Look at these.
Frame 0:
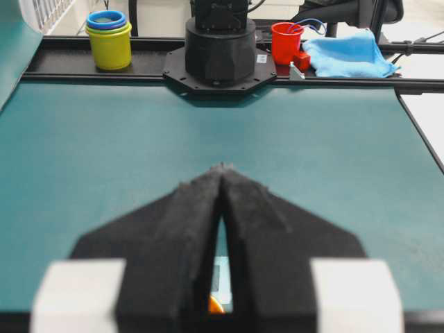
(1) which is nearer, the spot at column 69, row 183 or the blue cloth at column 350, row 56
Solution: spot at column 69, row 183
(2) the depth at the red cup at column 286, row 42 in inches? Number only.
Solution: 33.3
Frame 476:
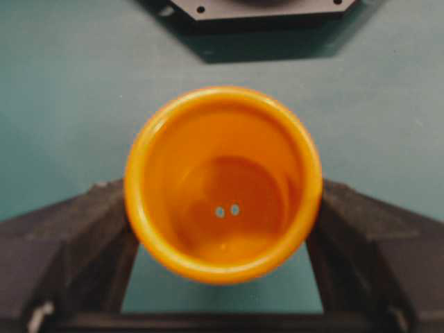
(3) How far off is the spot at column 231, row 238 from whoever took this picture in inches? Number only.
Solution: 6.1
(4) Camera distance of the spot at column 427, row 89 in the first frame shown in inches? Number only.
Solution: 32.9
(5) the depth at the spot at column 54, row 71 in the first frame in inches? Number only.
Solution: 34.2
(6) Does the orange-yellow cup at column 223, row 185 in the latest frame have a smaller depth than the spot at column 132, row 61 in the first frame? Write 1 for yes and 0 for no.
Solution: 1
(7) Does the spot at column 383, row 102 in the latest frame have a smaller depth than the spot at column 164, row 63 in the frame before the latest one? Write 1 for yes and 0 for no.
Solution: 1
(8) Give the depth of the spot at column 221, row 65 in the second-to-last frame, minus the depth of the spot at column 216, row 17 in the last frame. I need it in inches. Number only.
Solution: 20.5
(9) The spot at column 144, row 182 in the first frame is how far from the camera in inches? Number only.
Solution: 23.4
